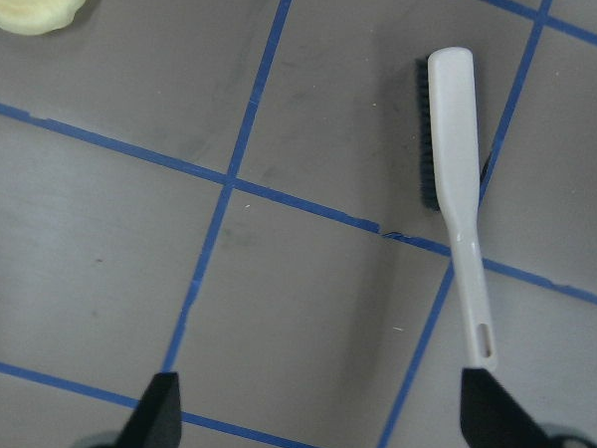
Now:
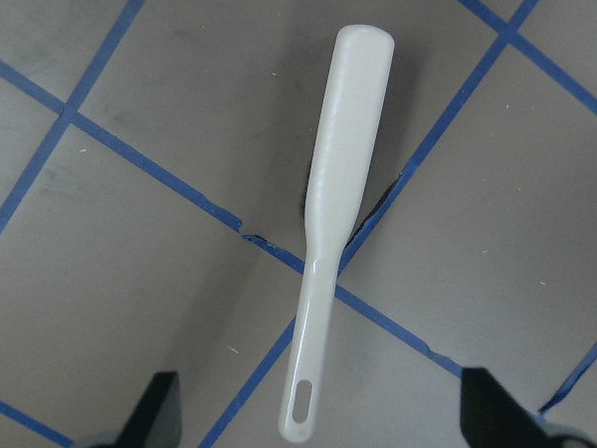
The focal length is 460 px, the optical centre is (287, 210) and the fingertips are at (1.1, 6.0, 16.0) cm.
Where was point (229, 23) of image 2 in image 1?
[332, 77]
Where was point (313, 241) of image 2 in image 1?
[452, 218]
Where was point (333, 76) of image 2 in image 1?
[433, 92]
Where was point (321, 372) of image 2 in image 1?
[490, 315]
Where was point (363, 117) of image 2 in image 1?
[465, 116]
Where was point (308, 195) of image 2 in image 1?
[438, 185]
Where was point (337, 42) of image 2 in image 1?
[429, 66]
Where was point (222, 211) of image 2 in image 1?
[362, 221]
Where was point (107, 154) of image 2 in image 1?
[266, 203]
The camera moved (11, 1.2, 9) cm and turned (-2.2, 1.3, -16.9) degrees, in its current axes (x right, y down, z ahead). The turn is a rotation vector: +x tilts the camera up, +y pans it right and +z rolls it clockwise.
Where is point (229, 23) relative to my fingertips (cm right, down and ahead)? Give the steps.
Match in image 1: (332, 77)
Lens distortion: small
Corrected for the turn = (332, 77) rotated by (2.2, -1.3, 16.9) degrees = (362, 76)
Parallax in x = 362 - 229 = 133 px
Pixels from centre = 362 - 287 = 75 px
Depth = (focal length · move right - pixels from centre · move ahead) / parallax = (460 · 11 - 75 · 9) / 133 = (5060 - 675) / 133 = 4385 / 133 = 33.0 cm
Right of the camera = (x - centre x) · depth / focal length = (229 - 287) · 33.0 / 460 = -4.2 cm
Down from the camera = (y - centre y) · depth / focal length = (23 - 210) · 33.0 / 460 = -13.4 cm
Offset = (right, down, depth) - fingertips = (-4.2, -13.4, 33.0) - (1.1, 6.0, 16.0) = (-5.3, -19.4, 17.0) cm
Between the fingers? no
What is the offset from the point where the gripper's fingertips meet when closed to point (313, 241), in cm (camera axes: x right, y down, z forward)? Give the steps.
Match in image 1: (452, 218)
Lens distortion: small
Corrected for the turn = (452, 218) rotated by (2.2, -1.3, 16.9) degrees = (433, 246)
Parallax in x = 433 - 313 = 120 px
Pixels from centre = 433 - 287 = 146 px
Depth = (focal length · move right - pixels from centre · move ahead) / parallax = (460 · 11 - 146 · 9) / 120 = (5060 - 1314) / 120 = 3746 / 120 = 31.2 cm
Right of the camera = (x - centre x) · depth / focal length = (313 - 287) · 31.2 / 460 = 1.8 cm
Down from the camera = (y - centre y) · depth / focal length = (241 - 210) · 31.2 / 460 = 2.1 cm
Offset = (right, down, depth) - fingertips = (1.8, 2.1, 31.2) - (1.1, 6.0, 16.0) = (0.7, -3.9, 15.2) cm
Between the fingers? no
